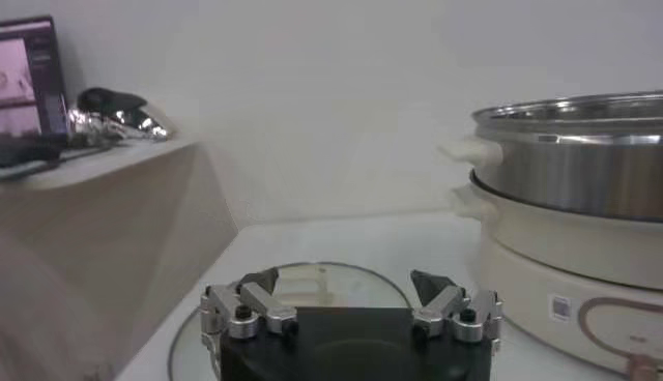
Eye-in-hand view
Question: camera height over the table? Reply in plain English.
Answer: It's 26.0 centimeters up.

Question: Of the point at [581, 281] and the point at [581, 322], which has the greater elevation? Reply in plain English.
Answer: It's the point at [581, 281].

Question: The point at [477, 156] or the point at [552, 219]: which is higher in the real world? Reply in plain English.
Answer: It's the point at [477, 156].

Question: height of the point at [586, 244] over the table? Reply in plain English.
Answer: Its height is 12.1 centimeters.

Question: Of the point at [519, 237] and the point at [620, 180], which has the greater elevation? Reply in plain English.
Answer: It's the point at [620, 180].

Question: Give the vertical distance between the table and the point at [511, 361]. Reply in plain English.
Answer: It's 0.0 centimeters up.

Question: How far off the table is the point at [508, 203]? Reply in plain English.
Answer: Its height is 14.2 centimeters.

